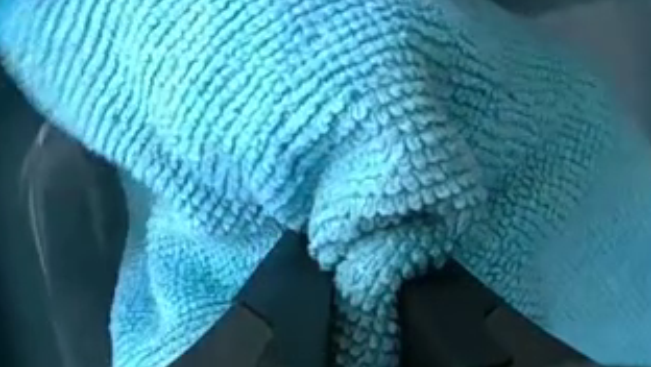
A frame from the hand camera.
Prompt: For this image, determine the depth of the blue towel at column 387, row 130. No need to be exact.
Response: The depth is 9 centimeters.

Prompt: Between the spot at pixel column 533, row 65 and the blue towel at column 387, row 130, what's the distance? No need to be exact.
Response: Looks like 4 centimeters.

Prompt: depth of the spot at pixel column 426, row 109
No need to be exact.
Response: Estimated at 9 centimeters.

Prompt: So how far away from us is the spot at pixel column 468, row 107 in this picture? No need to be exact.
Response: The spot at pixel column 468, row 107 sits about 10 centimeters away.

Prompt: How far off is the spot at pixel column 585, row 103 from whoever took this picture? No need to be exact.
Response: Its depth is about 13 centimeters.

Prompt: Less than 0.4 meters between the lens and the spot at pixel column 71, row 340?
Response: yes

